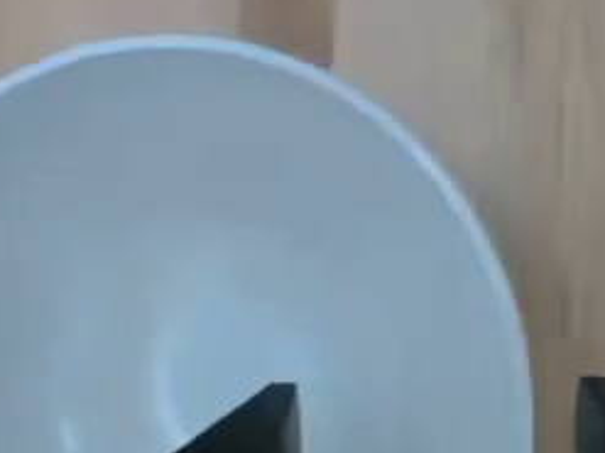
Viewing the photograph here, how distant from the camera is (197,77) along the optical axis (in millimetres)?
170

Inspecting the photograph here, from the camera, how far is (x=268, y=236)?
0.673 ft

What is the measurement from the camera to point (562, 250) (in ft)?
0.694

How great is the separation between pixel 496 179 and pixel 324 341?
65 millimetres

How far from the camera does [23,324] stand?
8.15 inches

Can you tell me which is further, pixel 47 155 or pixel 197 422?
pixel 197 422

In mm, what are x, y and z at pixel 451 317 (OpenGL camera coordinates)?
(32, -20, -168)

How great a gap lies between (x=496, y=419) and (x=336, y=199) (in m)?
0.060

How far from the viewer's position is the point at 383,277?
0.622ft

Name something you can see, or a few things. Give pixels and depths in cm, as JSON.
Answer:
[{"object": "white bowl", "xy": [170, 341], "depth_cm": 22.2}]

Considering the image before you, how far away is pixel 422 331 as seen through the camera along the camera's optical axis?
0.613ft

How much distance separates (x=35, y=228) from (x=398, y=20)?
114 millimetres

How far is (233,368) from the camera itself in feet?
0.718

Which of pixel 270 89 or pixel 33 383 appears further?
pixel 33 383

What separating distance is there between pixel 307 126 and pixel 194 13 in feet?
0.311

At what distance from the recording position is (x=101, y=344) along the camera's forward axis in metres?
0.220

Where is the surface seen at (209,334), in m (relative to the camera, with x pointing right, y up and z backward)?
(-0.025, -0.030, -0.220)

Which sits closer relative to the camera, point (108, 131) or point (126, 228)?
point (108, 131)
